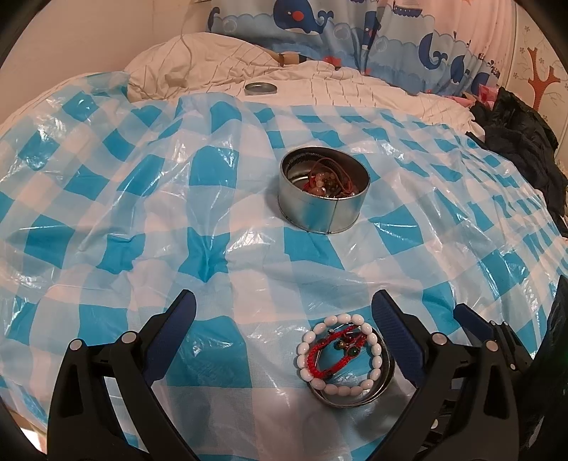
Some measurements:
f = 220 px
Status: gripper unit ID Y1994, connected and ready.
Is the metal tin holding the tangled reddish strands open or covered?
Open, with no lid on

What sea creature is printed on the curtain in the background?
Blue whales

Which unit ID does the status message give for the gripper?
The gripper's unit ID is Y1994.

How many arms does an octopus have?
An octopus has eight arms.

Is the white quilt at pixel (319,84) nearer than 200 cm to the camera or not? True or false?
True.

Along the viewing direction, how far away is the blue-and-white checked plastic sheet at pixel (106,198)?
~20.8 cm.

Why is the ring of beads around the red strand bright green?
The beads aren't green; they are a pale whitish pink.

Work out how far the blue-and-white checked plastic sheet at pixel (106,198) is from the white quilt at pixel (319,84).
~73.0 cm.

